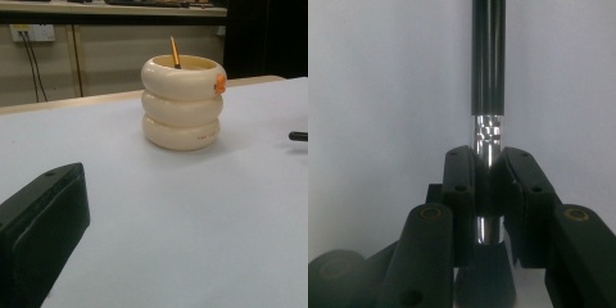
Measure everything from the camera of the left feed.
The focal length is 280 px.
Edge to edge, how wide is the cream ringed holder at [181, 102]?
~9.5 centimeters
